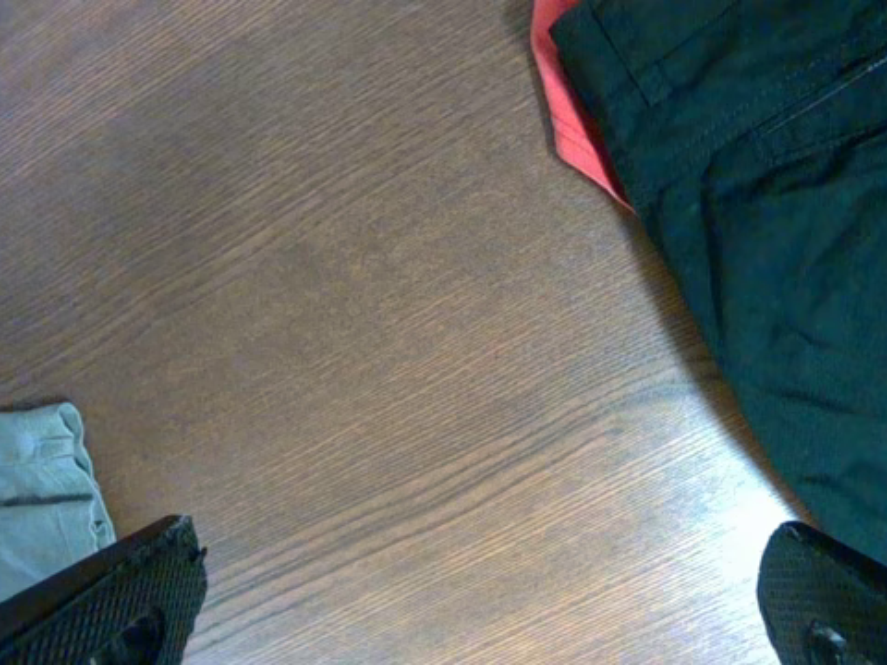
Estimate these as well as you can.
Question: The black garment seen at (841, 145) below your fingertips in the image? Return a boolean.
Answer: False

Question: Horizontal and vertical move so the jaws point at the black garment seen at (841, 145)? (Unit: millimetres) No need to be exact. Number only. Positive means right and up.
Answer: +155, +37

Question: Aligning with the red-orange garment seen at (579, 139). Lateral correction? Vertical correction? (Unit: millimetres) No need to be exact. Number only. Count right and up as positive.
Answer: +47, +34

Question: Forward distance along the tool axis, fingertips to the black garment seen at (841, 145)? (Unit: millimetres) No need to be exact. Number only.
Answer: 198

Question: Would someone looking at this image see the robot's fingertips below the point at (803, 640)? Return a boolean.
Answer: False

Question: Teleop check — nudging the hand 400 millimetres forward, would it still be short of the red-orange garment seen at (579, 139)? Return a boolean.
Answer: False

